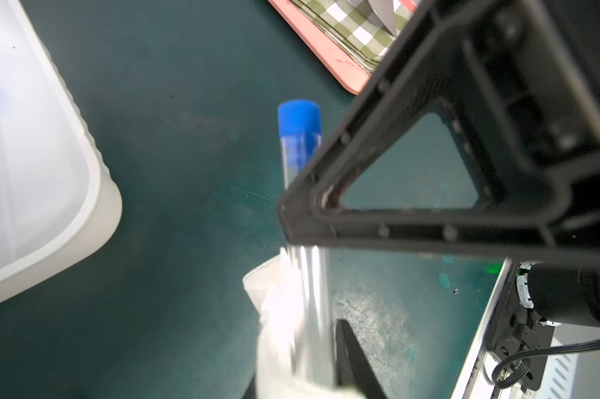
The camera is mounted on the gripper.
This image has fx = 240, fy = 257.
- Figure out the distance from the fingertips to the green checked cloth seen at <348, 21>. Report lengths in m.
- 0.388 m in a straight line.
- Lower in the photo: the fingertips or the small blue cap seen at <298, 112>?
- The fingertips are lower in the photo.
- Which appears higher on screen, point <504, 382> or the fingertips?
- The fingertips are higher in the frame.
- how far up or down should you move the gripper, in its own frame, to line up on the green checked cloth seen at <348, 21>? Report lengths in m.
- It's 0.153 m up in the gripper's frame.
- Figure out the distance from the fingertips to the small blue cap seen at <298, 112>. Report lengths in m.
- 0.081 m in a straight line.
